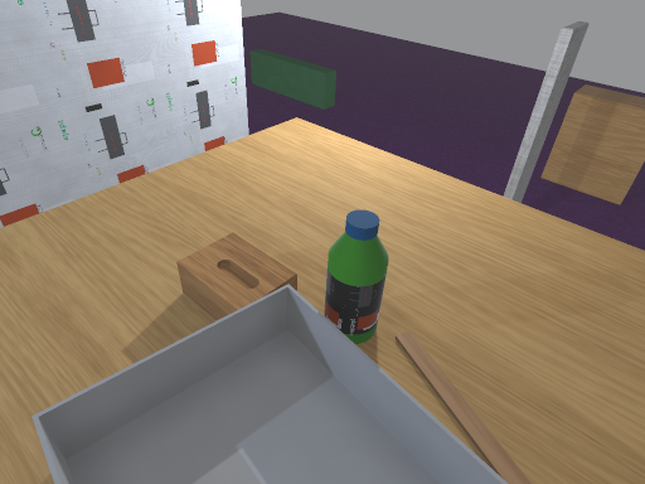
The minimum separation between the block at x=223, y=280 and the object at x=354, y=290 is 36 mm.
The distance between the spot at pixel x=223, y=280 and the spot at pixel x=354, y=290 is 141 mm.
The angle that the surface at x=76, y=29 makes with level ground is 90 degrees.
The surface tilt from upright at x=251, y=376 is 90 degrees.
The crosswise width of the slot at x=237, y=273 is 18 mm.
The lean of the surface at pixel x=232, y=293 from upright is 90 degrees.
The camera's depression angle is 37 degrees.
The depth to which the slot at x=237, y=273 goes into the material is 6 mm.
